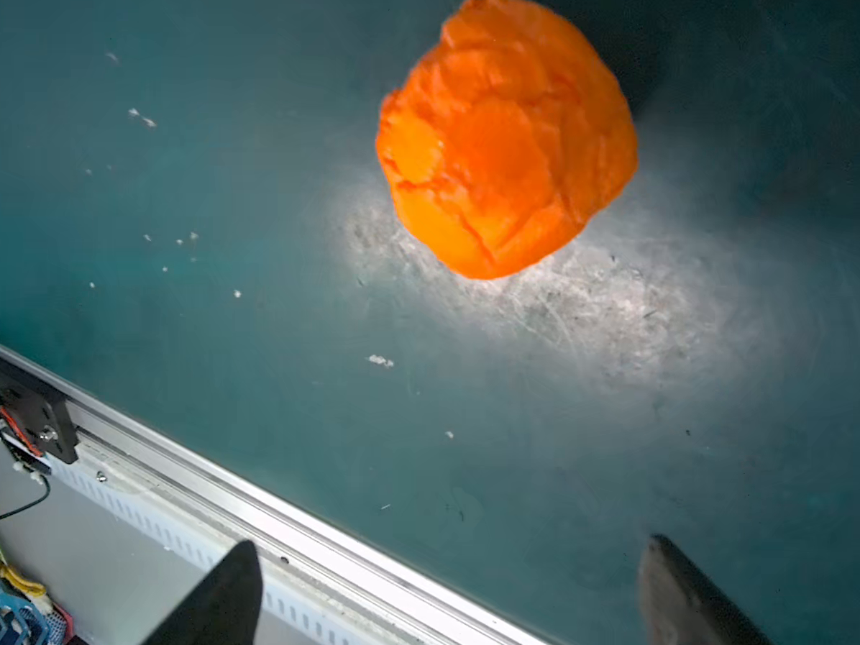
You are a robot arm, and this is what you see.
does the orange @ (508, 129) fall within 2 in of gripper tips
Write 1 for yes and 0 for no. 0
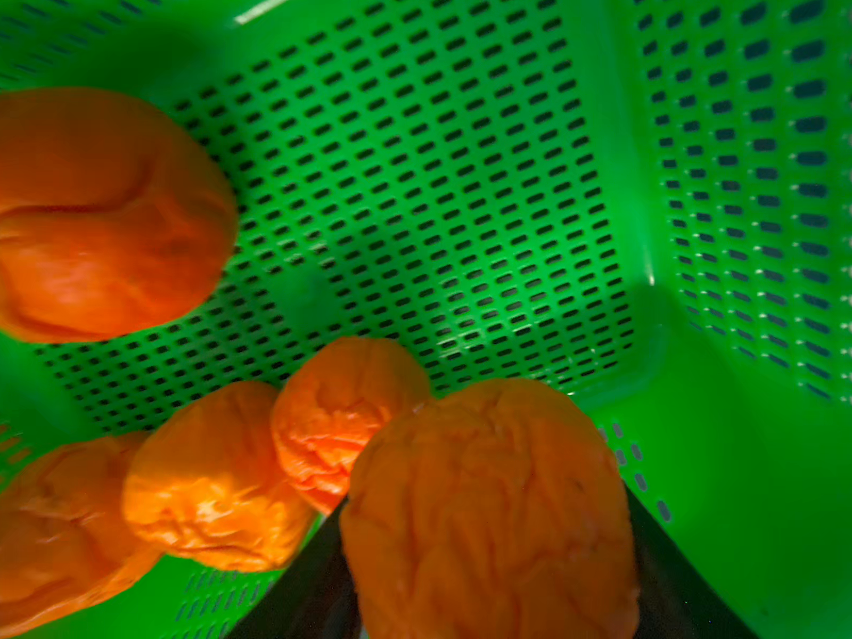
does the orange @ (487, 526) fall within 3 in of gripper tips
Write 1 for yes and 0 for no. 1
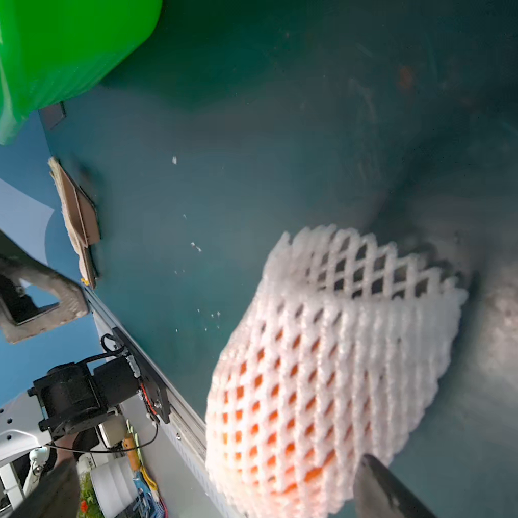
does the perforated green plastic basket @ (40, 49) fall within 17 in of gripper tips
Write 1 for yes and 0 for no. 1
